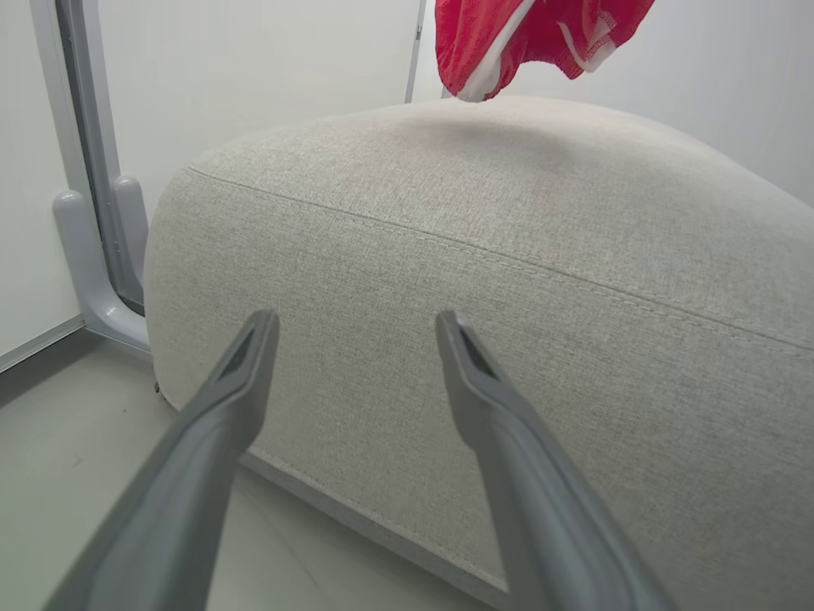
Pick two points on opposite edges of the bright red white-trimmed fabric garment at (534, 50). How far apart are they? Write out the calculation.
Physical span ≈ 12.4 cm
Edge pixels: (437, 50), (612, 50)
Apparent span = 612 - 437 = 175 px
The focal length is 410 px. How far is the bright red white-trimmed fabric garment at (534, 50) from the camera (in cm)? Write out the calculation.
Depth = focal length × physical span / apparent span = 410 × 12.4 / 175 = 29.1 cm
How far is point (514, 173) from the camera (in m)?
0.273
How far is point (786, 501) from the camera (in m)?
0.177
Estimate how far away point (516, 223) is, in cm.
23.4
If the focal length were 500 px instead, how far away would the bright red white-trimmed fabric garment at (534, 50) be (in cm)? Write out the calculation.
Depth = focal length × physical span / apparent span = 500 × 12.4 / 175 = 35.4 cm
